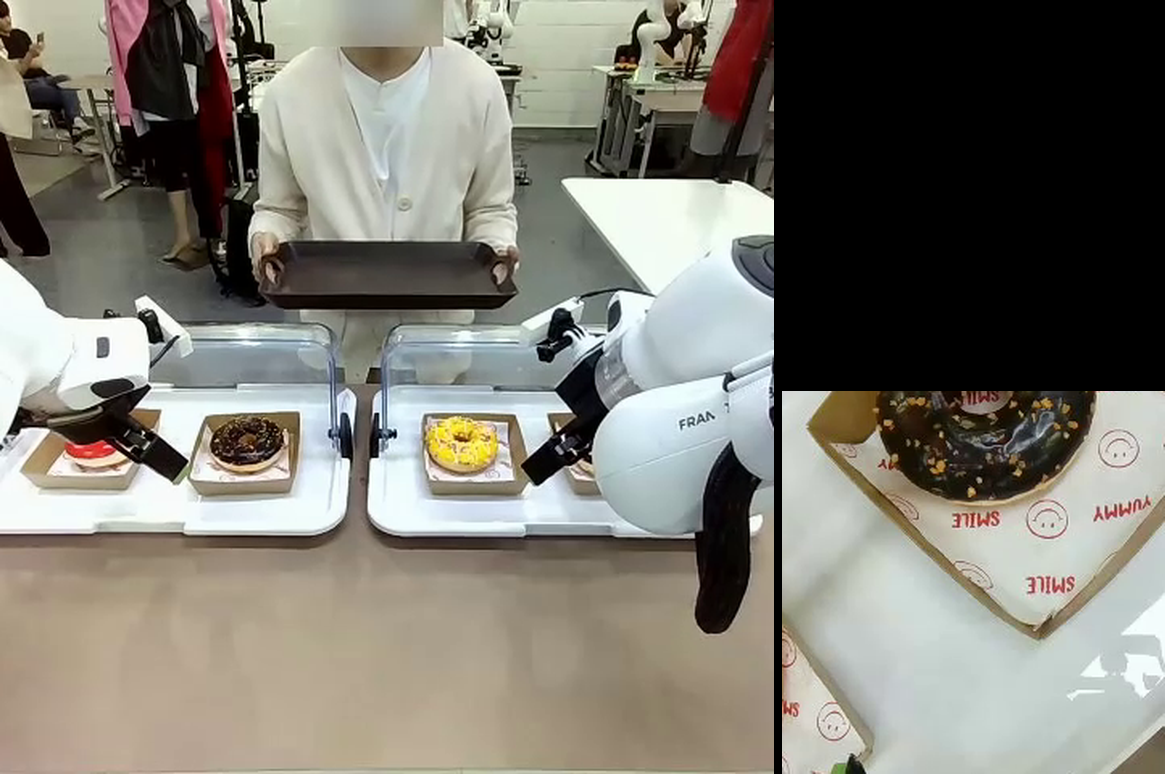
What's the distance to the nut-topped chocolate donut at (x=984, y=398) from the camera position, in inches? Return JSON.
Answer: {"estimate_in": 9}
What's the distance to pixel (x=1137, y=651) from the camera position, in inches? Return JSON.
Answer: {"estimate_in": 9}
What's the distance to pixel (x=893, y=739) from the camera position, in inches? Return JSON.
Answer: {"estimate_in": 10}
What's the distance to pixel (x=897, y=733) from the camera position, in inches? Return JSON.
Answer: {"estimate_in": 10}
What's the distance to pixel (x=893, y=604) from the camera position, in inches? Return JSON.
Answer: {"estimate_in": 10}
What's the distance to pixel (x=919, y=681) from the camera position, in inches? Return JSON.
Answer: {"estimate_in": 10}
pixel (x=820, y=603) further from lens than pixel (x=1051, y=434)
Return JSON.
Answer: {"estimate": true}
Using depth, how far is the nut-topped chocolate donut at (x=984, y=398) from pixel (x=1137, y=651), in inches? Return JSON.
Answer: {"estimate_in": 5}
